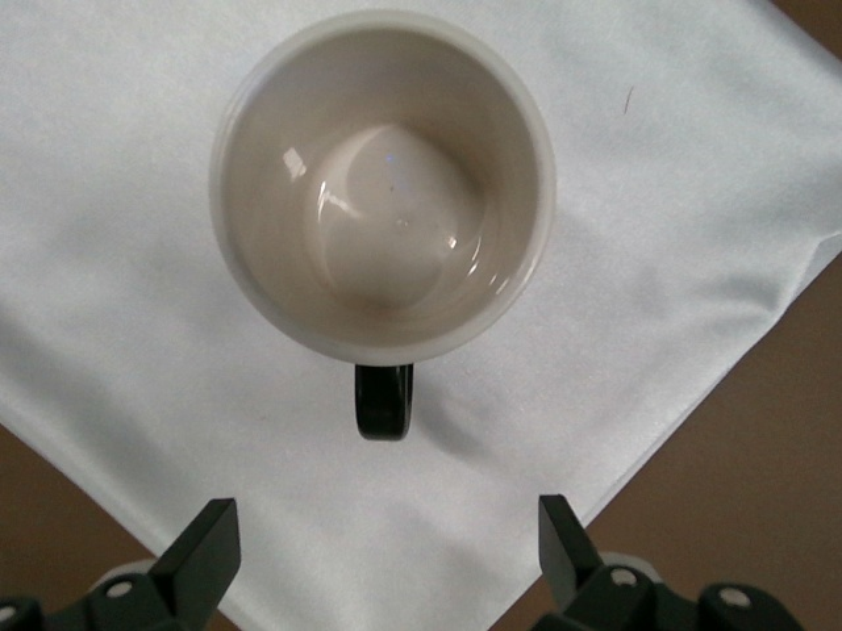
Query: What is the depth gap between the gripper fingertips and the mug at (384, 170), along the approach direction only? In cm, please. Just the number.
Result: 7
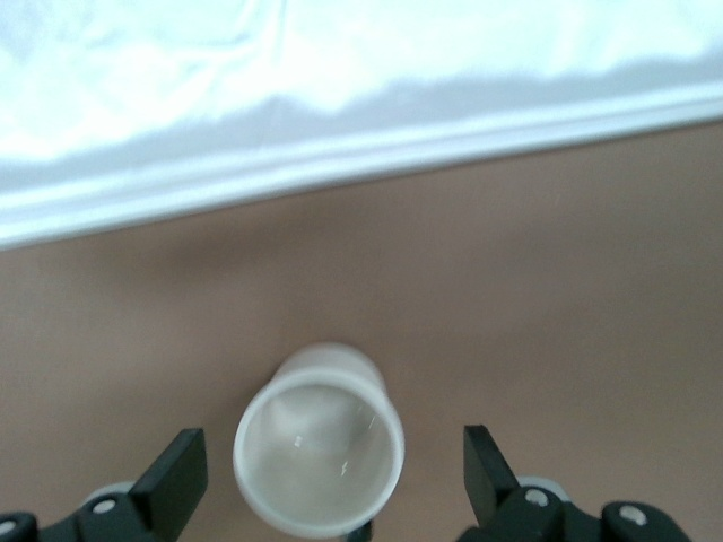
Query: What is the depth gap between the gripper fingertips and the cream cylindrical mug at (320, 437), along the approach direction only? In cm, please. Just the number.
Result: 14
